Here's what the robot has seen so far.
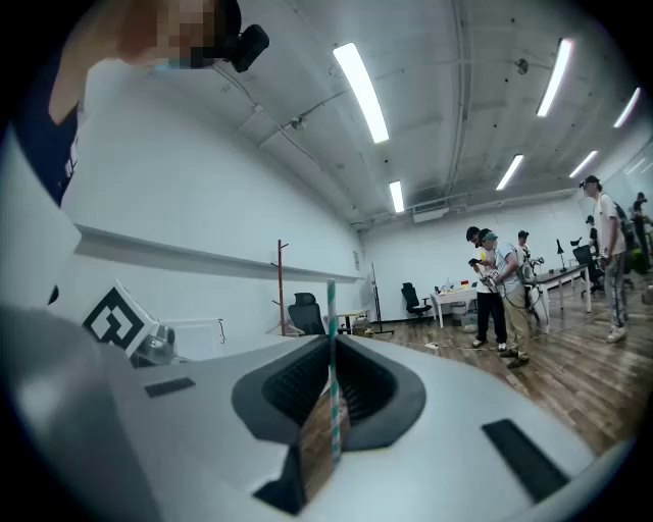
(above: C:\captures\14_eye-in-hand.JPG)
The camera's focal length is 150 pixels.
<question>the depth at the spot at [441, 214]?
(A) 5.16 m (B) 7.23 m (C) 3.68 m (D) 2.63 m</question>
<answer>(C) 3.68 m</answer>
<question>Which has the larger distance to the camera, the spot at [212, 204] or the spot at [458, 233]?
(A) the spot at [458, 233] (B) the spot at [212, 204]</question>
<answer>(A) the spot at [458, 233]</answer>
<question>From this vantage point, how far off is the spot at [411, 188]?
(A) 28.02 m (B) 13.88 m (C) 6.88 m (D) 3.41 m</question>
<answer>(D) 3.41 m</answer>
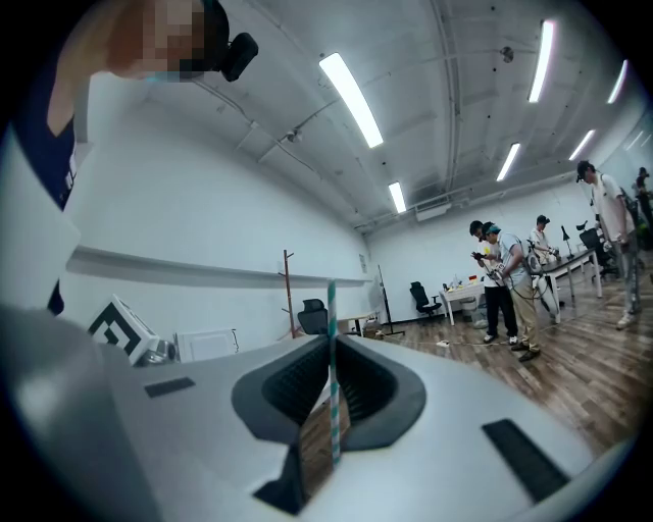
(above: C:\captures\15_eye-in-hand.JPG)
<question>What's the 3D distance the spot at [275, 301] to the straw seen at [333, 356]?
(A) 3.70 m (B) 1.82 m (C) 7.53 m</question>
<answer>(B) 1.82 m</answer>
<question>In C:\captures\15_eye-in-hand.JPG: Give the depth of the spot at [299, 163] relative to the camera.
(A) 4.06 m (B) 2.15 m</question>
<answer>(B) 2.15 m</answer>
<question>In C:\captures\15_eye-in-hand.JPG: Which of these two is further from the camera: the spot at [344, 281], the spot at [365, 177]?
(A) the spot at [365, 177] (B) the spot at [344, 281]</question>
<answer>(B) the spot at [344, 281]</answer>
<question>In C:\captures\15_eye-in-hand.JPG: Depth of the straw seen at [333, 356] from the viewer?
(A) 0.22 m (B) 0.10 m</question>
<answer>(B) 0.10 m</answer>
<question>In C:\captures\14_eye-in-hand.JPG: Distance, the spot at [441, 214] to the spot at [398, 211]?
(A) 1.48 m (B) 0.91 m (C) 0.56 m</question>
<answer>(A) 1.48 m</answer>
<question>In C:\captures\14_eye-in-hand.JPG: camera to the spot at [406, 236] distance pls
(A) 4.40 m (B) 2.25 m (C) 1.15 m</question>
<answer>(A) 4.40 m</answer>
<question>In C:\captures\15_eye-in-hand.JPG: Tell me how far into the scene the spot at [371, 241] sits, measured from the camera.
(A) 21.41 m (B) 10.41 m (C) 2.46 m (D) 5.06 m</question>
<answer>(D) 5.06 m</answer>
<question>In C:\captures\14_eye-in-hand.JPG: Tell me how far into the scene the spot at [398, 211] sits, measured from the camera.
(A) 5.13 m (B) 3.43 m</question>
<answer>(B) 3.43 m</answer>
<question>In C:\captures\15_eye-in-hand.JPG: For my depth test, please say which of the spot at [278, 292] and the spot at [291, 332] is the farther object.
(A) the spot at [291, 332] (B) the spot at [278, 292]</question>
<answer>(B) the spot at [278, 292]</answer>
